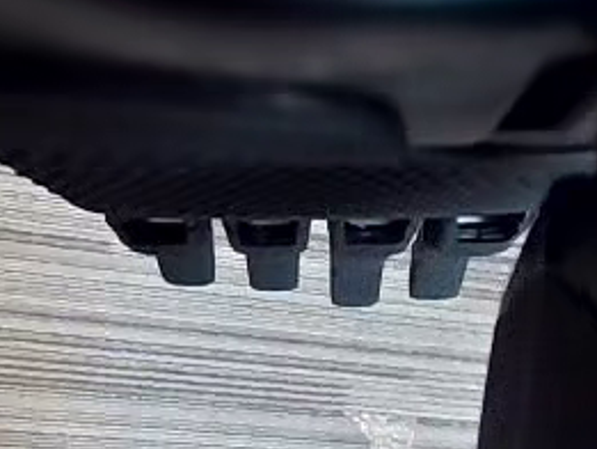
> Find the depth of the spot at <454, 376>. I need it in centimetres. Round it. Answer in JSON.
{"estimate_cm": 58}
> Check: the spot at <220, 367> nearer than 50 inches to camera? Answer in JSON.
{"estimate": true}
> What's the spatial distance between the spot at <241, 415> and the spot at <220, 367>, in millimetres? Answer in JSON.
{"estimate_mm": 43}
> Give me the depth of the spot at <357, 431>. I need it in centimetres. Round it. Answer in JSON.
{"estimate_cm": 55}
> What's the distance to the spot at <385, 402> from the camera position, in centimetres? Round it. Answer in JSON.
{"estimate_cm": 56}
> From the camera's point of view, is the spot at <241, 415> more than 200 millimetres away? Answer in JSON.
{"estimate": true}
